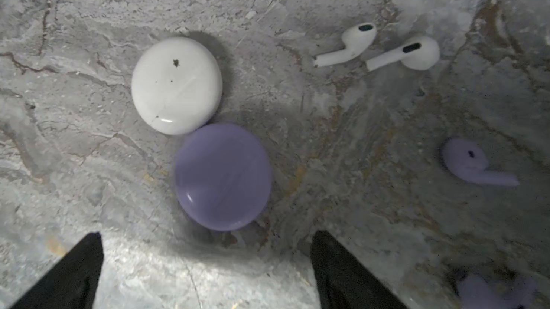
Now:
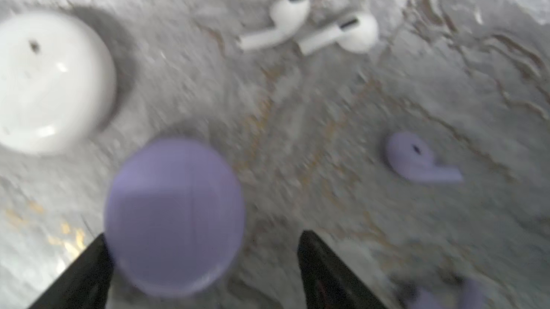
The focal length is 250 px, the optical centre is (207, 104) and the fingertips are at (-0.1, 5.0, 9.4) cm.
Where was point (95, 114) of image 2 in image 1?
[211, 109]
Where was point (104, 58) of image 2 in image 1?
[217, 70]
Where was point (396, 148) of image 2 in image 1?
[451, 151]
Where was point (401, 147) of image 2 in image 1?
[456, 151]
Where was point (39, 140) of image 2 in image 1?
[173, 125]
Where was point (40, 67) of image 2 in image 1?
[179, 76]
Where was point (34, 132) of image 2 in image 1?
[171, 120]
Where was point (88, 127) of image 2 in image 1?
[205, 118]
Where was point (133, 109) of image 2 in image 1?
[230, 107]
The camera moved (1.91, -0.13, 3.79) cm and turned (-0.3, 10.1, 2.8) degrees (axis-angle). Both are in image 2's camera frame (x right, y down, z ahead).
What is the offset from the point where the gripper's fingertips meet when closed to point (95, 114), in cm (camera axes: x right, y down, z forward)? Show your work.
Match in image 1: (211, 109)
Lens distortion: small
With the camera's turn undone = (211, 109) rotated by (0.3, -10.1, -2.8) degrees = (167, 109)
Shift in x = 167 - 95 = 72 px
Pixels from centre = 167 - 207 = -40 px
Depth = (focal length * move right - pixels from centre * move ahead) / shift = (250 * 1.91 - (-40) * 3.79) / 72 = (477.5 - (-151.6)) / 72 = 629.1 / 72 = 8.7 cm
Right of the camera = (x - centre x) * depth / focal length = (95 - 207) * 8.7 / 250 = -3.9 cm
Down from the camera = (y - centre y) * depth / focal length = (114 - 104) * 8.7 / 250 = 0.3 cm
From the fingertips = (right, down, depth) - fingertips = (-3.9, 0.3, 8.7) - (-0.1, 5.0, 9.4) = (-3.8, -4.7, -0.7) cm
Would the fingertips close on that exact spot? no
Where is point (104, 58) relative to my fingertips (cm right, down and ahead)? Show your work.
Match in image 1: (217, 70)
Lens distortion: small
With the camera's turn undone = (217, 70) rotated by (0.3, -10.1, -2.8) degrees = (171, 69)
Shift in x = 171 - 104 = 67 px
Pixels from centre = 171 - 207 = -36 px
Depth = (focal length * move right - pixels from centre * move ahead) / shift = (250 * 1.91 - (-36) * 3.79) / 67 = (477.5 - (-136.44)) / 67 = 613.94 / 67 = 9.2 cm
Right of the camera = (x - centre x) * depth / focal length = (104 - 207) * 9.2 / 250 = -3.8 cm
Down from the camera = (y - centre y) * depth / focal length = (58 - 104) * 9.2 / 250 = -1.7 cm
From the fingertips = (right, down, depth) - fingertips = (-3.8, -1.7, 9.2) - (-0.1, 5.0, 9.4) = (-3.7, -6.7, -0.2) cm
Would the fingertips close on that exact spot? no
